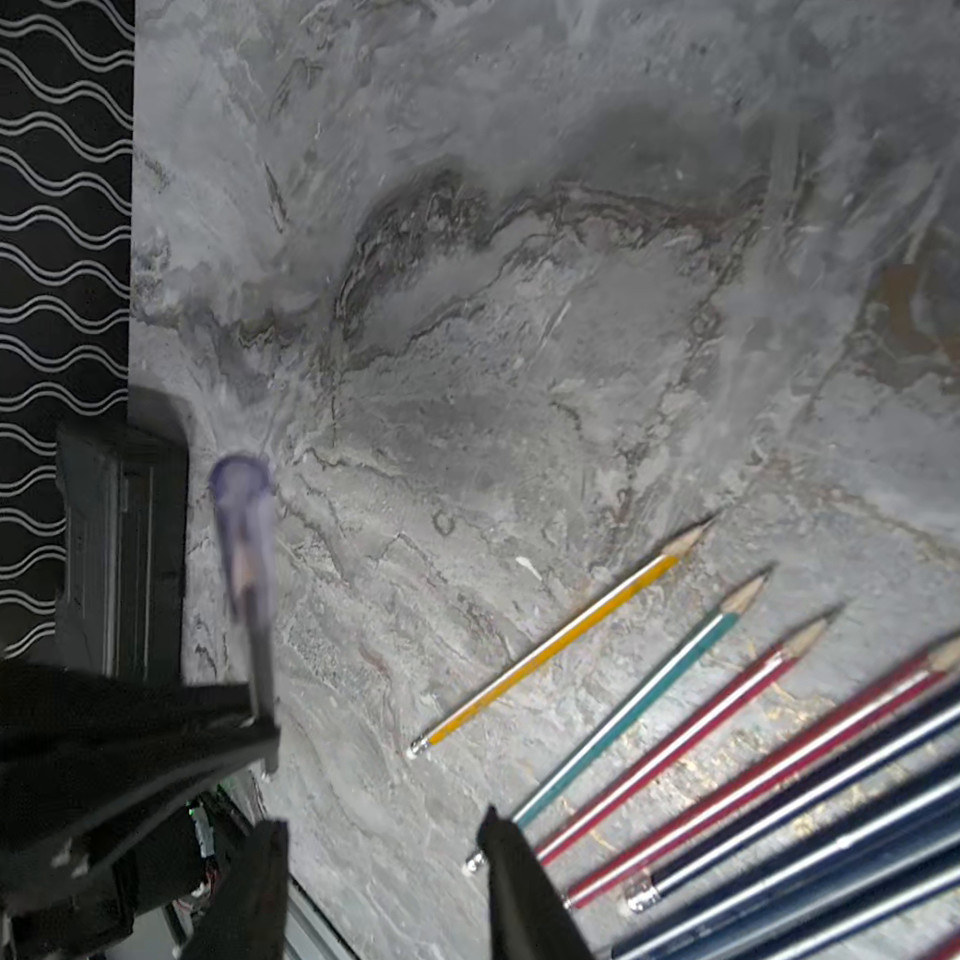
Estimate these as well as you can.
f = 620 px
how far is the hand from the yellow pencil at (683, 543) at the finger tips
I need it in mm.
150 mm
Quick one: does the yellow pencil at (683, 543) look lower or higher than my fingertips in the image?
higher
